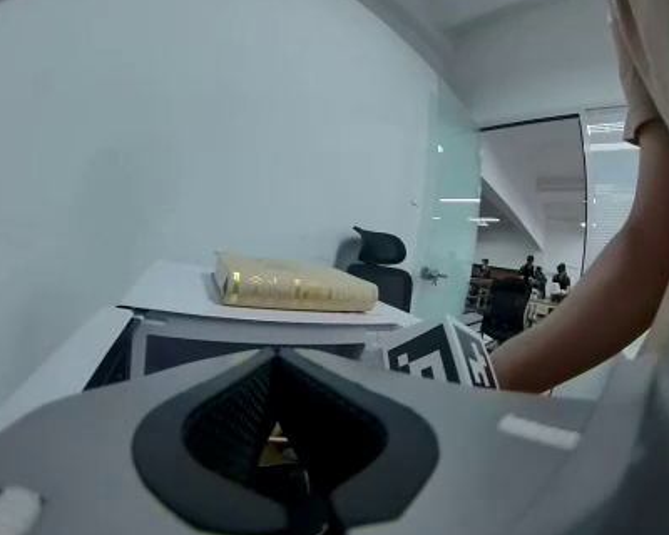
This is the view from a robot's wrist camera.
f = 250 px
### Distance of point (420, 84) from the lens?
a. 140.8 centimetres b. 53.4 centimetres c. 86.7 centimetres
a.

### How far from the camera would you say point (179, 300) is?
a. 25.0 centimetres b. 4.2 centimetres c. 13.7 centimetres d. 7.6 centimetres
a.

### I wonder if the microwave located at (184, 295) is further away from the camera than point (412, 253).
a. No b. Yes
a.

### Could you tell me how far apart the microwave located at (184, 295) and point (214, 92) really are?
a. 119.0 centimetres b. 78.3 centimetres
b.

### How far away does point (214, 92) sit from the point where this was shot?
a. 121.5 centimetres b. 220.4 centimetres c. 67.0 centimetres
c.

### Distance, point (179, 300) to point (318, 204)?
a. 146.7 centimetres b. 85.0 centimetres
b.

